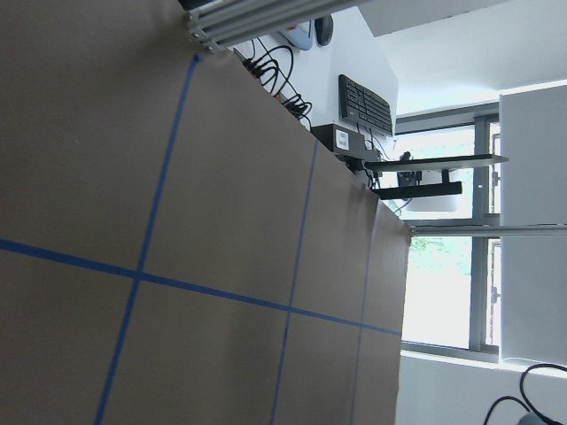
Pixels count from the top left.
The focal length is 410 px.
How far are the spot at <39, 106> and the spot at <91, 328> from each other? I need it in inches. approx. 10.1 inches
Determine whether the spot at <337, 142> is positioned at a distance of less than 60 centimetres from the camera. no
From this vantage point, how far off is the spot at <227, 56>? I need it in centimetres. approx. 69.9 centimetres
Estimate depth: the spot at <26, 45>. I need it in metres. approx. 0.431 metres
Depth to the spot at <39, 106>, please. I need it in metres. approx. 0.441 metres
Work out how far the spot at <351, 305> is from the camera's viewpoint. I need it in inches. approx. 43.7 inches
